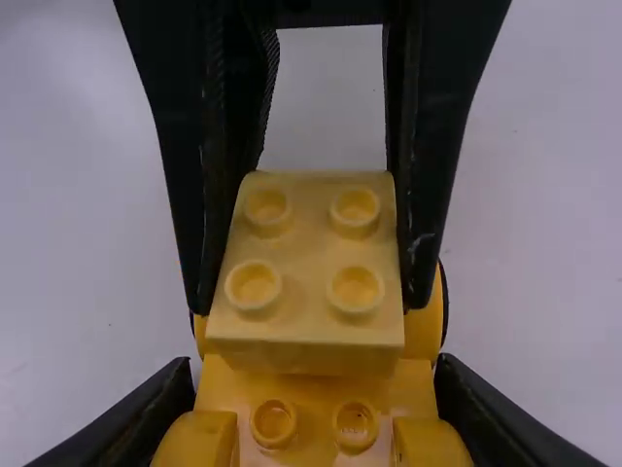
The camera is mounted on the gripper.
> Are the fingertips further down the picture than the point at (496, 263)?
yes
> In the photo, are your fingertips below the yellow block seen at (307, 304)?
yes
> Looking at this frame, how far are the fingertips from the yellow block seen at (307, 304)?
3.7 centimetres
